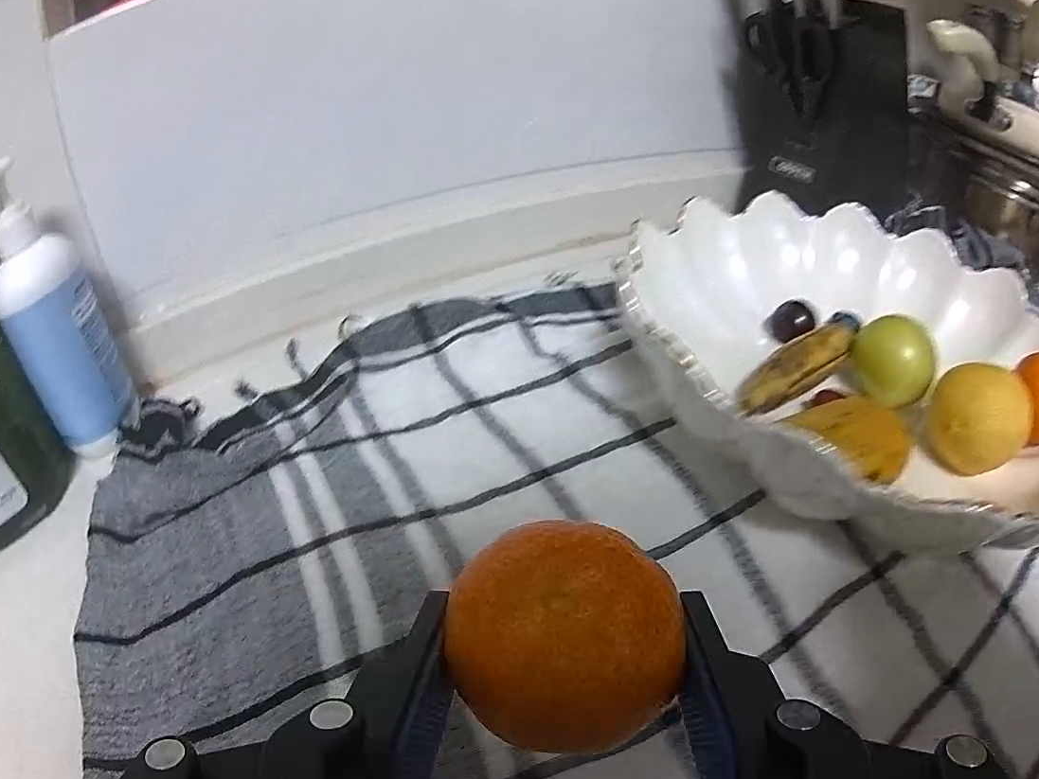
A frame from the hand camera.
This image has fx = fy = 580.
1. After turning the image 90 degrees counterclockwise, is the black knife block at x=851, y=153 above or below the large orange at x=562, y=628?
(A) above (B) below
(A)
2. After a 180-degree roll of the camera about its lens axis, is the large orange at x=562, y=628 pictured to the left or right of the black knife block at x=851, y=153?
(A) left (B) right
(B)
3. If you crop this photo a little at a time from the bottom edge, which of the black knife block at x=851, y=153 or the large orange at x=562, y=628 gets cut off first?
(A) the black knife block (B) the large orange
(B)
